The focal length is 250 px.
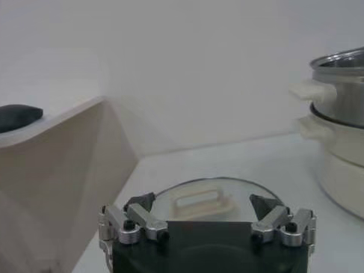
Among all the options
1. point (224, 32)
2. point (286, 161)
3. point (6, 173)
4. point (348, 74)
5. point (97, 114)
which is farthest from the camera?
point (6, 173)

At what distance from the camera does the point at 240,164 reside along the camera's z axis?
579mm

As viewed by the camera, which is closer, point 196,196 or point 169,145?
point 196,196

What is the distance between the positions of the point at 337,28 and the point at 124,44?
1.758 ft

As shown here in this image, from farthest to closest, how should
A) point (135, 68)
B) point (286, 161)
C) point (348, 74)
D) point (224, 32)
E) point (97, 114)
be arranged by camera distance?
point (97, 114) → point (135, 68) → point (224, 32) → point (286, 161) → point (348, 74)

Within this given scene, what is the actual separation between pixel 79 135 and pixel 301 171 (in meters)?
0.630

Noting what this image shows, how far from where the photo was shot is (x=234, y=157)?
62.2cm

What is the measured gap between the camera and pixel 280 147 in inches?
24.26

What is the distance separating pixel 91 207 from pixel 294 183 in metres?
0.685

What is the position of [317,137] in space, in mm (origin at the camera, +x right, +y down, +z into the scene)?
(203, 2, 358)

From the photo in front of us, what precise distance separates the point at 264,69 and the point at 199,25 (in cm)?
20.1

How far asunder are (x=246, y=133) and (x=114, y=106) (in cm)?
38.7

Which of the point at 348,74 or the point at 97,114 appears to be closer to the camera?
the point at 348,74

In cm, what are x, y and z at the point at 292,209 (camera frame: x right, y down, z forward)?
(18.6, 12.3, 40.3)

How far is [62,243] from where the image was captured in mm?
948

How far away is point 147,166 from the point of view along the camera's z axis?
0.691 m

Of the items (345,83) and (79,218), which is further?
(79,218)

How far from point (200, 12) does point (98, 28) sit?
263mm

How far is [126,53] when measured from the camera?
660 mm

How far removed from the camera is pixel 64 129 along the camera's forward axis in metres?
0.764

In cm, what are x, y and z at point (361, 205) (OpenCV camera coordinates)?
(25.4, 9.7, 33.2)

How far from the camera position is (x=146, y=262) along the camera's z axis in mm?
127

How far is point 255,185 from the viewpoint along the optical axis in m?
0.488
